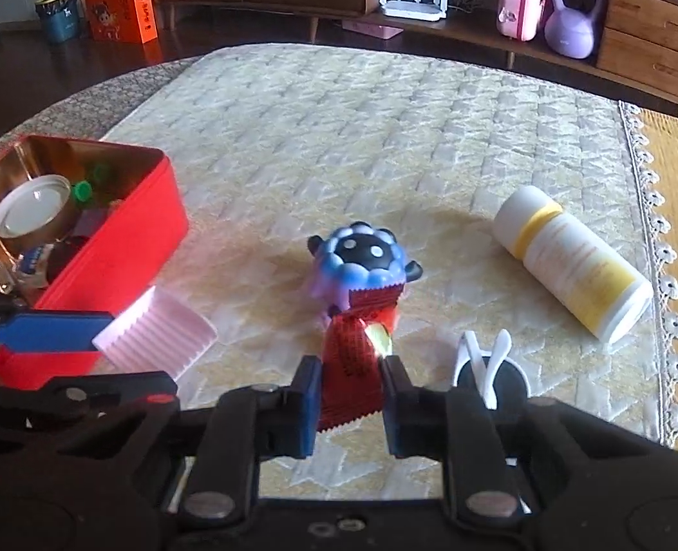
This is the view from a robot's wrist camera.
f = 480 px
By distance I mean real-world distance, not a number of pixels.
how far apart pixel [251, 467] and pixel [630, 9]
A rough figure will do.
roughly 61 in

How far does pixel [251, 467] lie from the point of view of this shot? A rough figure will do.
About 3 in from the camera.

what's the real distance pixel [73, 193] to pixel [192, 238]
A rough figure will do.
Around 4 in, point to point.

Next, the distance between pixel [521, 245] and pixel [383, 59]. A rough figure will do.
Roughly 13 in in a straight line.

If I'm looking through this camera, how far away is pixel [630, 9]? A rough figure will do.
Somewhere near 42 in.

